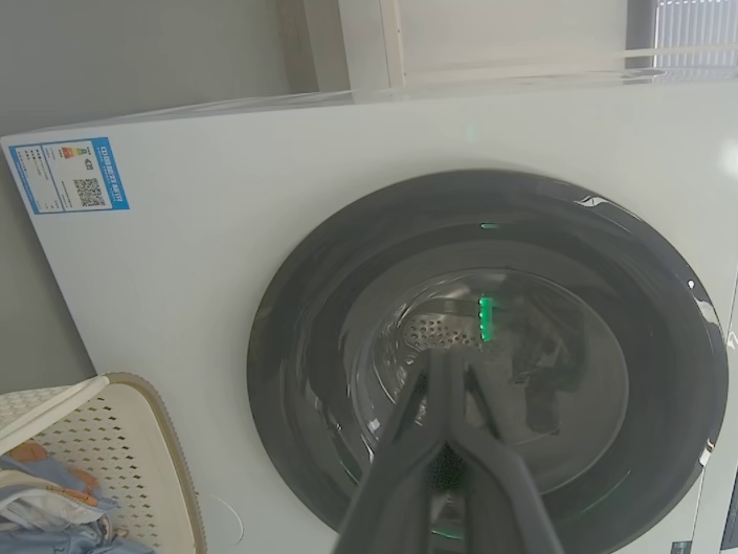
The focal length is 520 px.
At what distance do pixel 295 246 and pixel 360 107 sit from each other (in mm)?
131

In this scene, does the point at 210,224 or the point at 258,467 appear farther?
the point at 258,467

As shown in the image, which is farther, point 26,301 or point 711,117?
point 26,301

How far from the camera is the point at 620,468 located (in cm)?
50.5

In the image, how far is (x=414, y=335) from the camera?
557 millimetres

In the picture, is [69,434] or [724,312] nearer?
[724,312]

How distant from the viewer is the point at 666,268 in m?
0.401

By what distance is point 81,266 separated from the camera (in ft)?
1.855

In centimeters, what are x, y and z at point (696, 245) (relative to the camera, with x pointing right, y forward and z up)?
(28.6, 41.6, 2.7)

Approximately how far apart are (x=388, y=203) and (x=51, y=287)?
0.396 m

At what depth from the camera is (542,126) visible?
1.322 ft

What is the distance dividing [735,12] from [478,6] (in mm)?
529

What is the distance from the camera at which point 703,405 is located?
44.4cm

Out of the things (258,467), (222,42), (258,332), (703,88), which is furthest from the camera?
(222,42)

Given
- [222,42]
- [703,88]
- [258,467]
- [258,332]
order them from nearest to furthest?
[703,88], [258,332], [258,467], [222,42]

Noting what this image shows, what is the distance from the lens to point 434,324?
548mm

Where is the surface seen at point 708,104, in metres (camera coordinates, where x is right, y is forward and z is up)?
(0.264, 0.367, 0.136)

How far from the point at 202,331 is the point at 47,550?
0.727 feet

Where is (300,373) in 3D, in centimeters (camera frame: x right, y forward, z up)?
(-6.6, 52.7, -9.5)

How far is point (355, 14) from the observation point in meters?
1.126

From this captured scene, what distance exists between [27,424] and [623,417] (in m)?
0.503

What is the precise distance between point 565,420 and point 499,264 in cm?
20.7

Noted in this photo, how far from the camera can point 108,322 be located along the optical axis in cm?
58.9
